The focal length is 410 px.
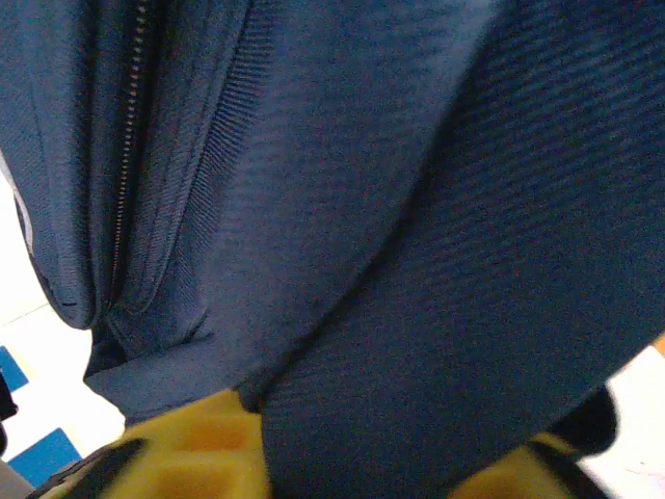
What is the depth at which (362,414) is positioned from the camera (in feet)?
0.188

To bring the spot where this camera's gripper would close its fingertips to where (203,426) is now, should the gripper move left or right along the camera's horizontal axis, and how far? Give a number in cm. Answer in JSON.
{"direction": "left", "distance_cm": 2.3}

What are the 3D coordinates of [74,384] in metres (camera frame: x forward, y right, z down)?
(0.804, -0.510, 0.268)

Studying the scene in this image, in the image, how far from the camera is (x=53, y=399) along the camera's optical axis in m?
0.776

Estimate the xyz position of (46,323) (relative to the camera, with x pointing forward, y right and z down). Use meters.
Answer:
(0.853, -0.600, 0.157)

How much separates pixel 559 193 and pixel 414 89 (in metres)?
0.023

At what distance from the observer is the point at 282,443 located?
0.205ft

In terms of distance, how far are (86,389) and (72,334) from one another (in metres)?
0.129

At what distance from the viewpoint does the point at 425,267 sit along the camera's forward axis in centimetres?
5.7

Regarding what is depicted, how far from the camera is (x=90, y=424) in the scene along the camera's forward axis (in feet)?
2.530

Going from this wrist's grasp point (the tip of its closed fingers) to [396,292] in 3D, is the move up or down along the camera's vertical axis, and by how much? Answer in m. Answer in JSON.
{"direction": "up", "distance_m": 0.028}

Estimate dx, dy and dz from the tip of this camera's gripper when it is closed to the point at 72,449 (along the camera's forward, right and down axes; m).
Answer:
(0.644, -0.473, 0.331)

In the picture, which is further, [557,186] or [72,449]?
[72,449]

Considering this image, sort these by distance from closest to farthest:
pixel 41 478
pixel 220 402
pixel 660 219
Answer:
pixel 660 219 → pixel 220 402 → pixel 41 478

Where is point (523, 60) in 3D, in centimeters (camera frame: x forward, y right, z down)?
(4.9, 2.3, -2.3)

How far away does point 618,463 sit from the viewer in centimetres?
15.9

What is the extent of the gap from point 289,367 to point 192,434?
21 millimetres

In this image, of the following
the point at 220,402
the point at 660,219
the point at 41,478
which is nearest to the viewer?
the point at 660,219

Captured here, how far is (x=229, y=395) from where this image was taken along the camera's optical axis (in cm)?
7.8

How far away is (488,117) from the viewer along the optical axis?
51 millimetres

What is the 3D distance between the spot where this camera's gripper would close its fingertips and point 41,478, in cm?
86.4

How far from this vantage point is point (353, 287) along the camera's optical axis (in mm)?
57

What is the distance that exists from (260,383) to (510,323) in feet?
0.129

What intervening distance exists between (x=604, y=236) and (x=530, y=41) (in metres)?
0.026

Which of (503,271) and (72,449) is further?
(72,449)
